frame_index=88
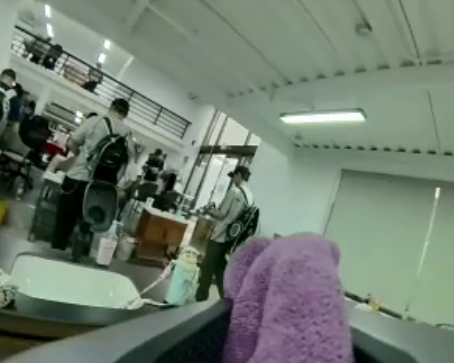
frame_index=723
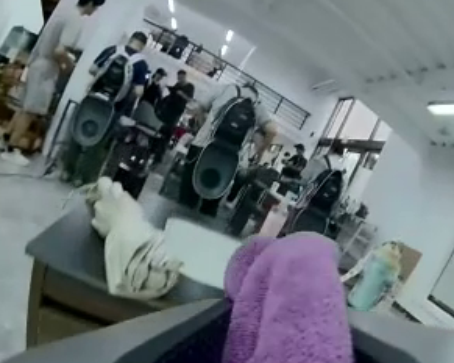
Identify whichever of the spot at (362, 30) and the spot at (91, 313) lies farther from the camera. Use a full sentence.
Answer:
Out of the spot at (362, 30) and the spot at (91, 313), the one further from the camera is the spot at (362, 30).
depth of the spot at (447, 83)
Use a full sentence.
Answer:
In this image, the depth of the spot at (447, 83) is roughly 1.86m.
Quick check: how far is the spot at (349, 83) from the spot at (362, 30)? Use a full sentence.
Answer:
In the real scene, the spot at (349, 83) and the spot at (362, 30) are separated by 0.94m, point to point.
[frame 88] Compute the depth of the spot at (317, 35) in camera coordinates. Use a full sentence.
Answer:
The spot at (317, 35) sits 1.87m from the camera.
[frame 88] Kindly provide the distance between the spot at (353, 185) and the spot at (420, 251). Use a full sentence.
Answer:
The straight-line distance between the spot at (353, 185) and the spot at (420, 251) is 1.60m.
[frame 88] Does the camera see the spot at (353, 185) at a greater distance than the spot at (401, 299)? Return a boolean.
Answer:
true
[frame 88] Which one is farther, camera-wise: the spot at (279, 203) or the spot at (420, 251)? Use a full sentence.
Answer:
In terms of distance to the camera, between the spot at (279, 203) and the spot at (420, 251) the larger belongs to the spot at (279, 203).
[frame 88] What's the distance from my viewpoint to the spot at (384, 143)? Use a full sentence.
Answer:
The camera is separated from the spot at (384, 143) by 3.18m.
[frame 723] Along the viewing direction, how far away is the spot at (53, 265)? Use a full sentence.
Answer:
In camera coordinates, the spot at (53, 265) has a depth of 0.26m.
